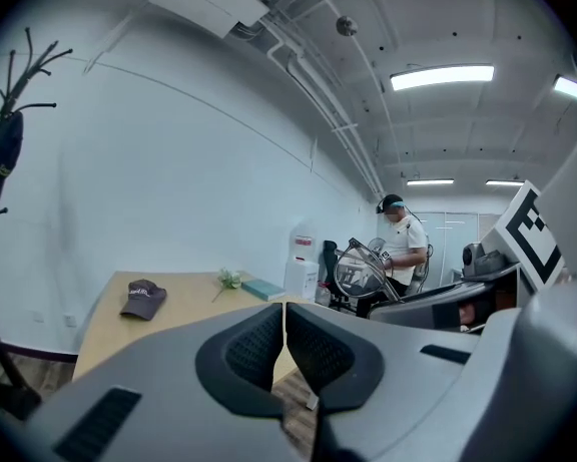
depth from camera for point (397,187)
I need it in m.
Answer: Maybe 4.8 m.
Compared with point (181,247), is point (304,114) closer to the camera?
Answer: no
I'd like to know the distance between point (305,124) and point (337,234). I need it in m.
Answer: Estimated: 2.2 m.
